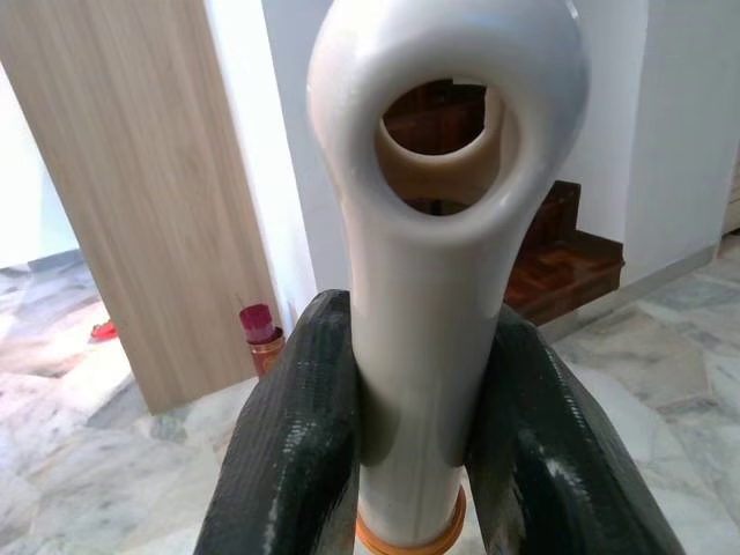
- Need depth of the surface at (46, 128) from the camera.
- 100.7 cm
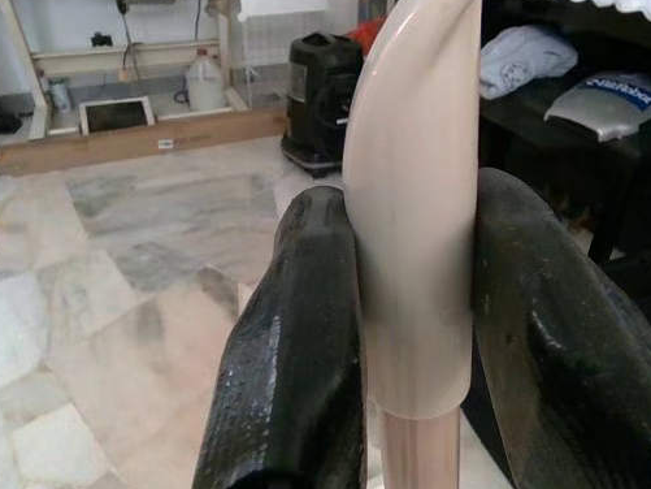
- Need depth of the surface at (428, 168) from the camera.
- 7.3 cm
